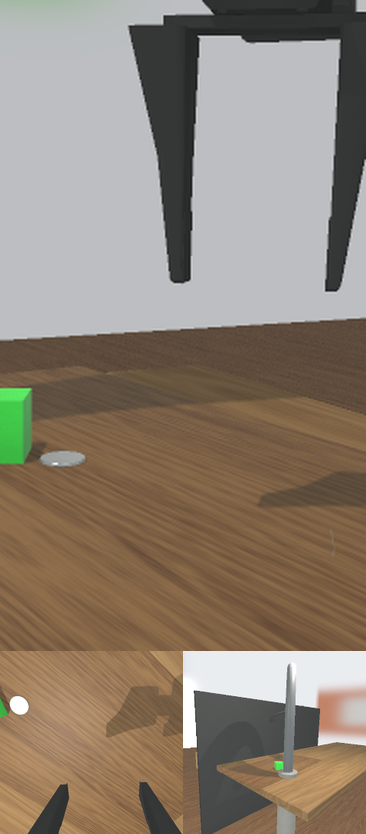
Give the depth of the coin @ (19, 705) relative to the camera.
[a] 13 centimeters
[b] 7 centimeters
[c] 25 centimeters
[c]
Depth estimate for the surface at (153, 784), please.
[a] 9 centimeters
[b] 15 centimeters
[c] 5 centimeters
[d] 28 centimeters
[d]
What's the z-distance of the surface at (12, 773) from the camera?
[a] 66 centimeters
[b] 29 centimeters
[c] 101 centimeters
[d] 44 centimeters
[b]
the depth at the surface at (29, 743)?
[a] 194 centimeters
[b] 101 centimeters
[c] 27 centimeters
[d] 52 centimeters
[c]
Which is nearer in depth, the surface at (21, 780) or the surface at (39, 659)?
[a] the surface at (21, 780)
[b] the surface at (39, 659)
[b]
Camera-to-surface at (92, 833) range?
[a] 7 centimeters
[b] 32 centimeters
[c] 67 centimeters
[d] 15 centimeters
[b]
